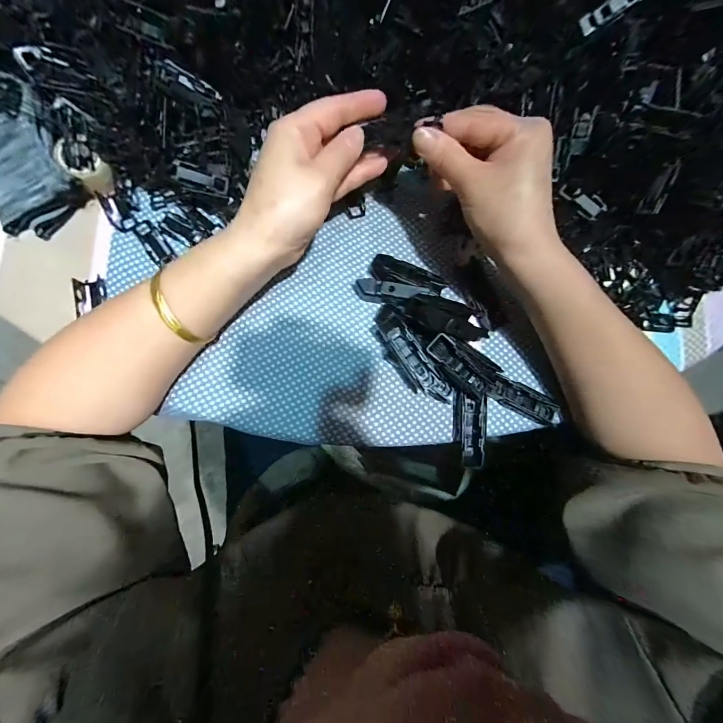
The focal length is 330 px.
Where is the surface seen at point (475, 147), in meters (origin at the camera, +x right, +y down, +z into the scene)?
(0.074, -0.138, 0.212)

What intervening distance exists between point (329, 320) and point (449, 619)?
0.780 ft

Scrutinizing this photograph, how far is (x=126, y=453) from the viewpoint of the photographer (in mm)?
232

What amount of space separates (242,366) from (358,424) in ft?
0.355

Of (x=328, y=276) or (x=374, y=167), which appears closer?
(x=374, y=167)

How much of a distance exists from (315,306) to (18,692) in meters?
0.253

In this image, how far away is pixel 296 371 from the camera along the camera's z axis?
0.276 meters

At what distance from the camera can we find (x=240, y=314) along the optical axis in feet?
0.912

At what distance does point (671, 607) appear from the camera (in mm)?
182

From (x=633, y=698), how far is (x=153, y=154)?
17.80 inches

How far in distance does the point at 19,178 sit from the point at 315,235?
0.236 meters

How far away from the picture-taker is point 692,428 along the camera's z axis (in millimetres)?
242

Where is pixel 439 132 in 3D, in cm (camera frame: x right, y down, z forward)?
(5.0, -14.8, 21.1)

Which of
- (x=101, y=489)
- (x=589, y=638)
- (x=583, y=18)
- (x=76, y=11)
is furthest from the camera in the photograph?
(x=583, y=18)

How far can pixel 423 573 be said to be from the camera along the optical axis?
26.1cm

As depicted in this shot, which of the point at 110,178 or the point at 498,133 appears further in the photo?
the point at 110,178

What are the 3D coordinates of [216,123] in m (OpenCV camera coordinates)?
(-0.115, -0.188, 0.260)

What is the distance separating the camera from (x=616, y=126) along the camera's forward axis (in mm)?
275

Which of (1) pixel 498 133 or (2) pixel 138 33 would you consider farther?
(2) pixel 138 33

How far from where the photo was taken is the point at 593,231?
287 millimetres

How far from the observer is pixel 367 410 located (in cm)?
27.5

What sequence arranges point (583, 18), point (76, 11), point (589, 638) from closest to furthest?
point (589, 638) < point (76, 11) < point (583, 18)

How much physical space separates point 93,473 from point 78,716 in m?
0.116
